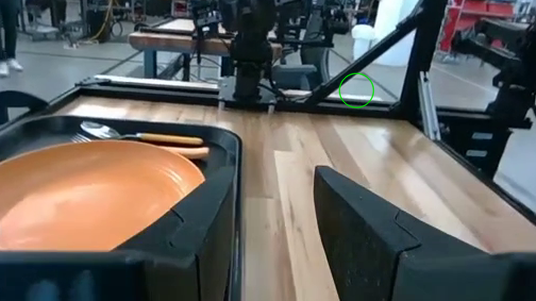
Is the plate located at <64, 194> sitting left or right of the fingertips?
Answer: left
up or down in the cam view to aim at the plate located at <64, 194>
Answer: down
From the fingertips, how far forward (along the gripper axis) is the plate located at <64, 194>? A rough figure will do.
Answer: about 25 cm
